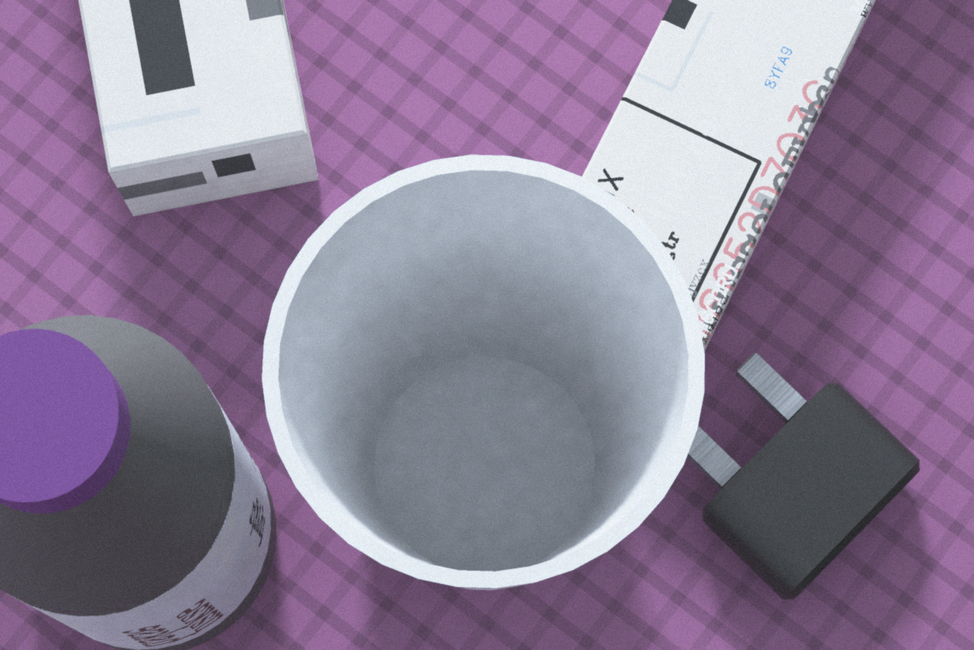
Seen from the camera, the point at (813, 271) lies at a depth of 54cm.
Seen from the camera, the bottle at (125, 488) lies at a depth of 40cm.
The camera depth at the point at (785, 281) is 54cm.
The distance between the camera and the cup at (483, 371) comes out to 53cm.
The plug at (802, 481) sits 51cm from the camera.
